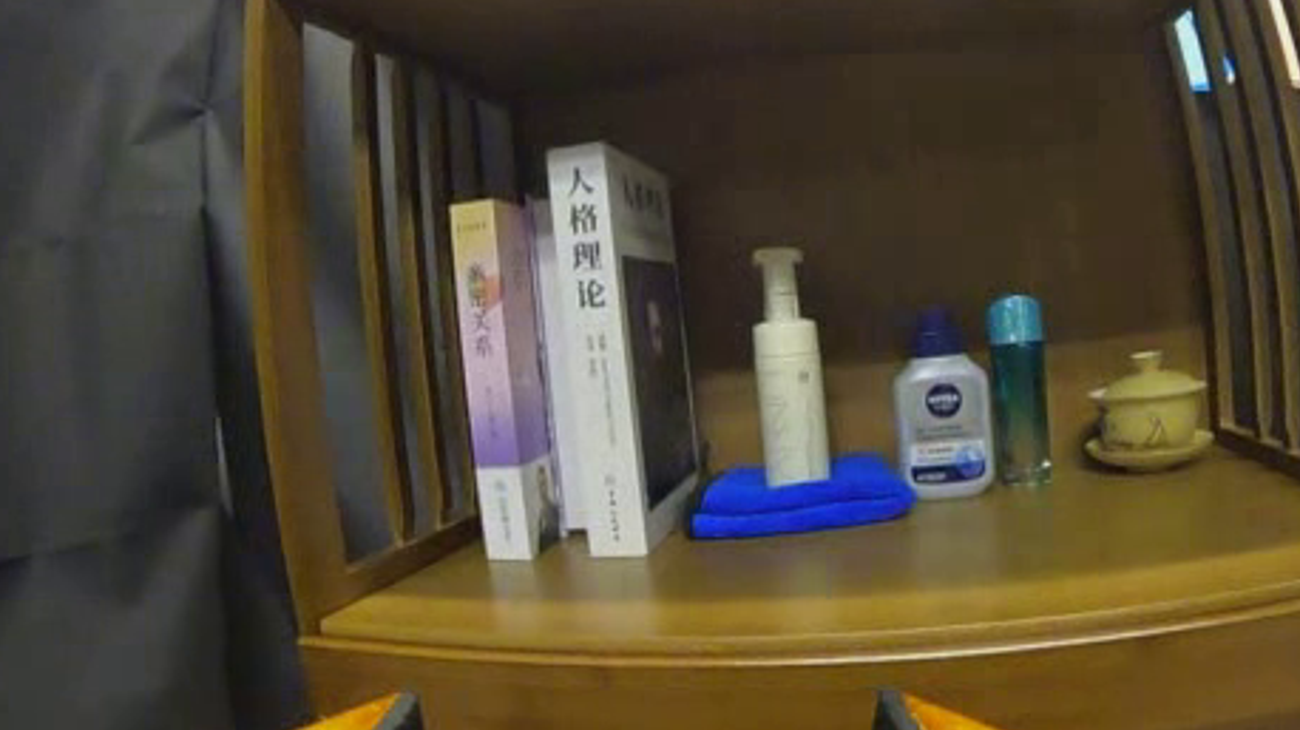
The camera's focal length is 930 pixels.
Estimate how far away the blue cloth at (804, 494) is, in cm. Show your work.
True size ~ 12.6 cm
Edges: (697, 508), (903, 483)
Size in the image = sqrt((903 - 697)**2 + (508 - 483)**2) = 208 px
Distance = focal length * true size / size in the image = 930 * 12.6 / 208 = 56.3 cm
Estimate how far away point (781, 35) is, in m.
0.641
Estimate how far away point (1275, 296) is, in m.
0.504
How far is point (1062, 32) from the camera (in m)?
0.653
